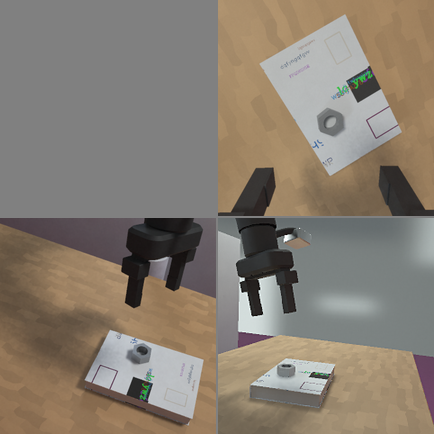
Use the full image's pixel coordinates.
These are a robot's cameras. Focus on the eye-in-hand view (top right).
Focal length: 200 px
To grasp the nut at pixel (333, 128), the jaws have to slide right.
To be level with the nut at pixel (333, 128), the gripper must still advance 0.113 m.
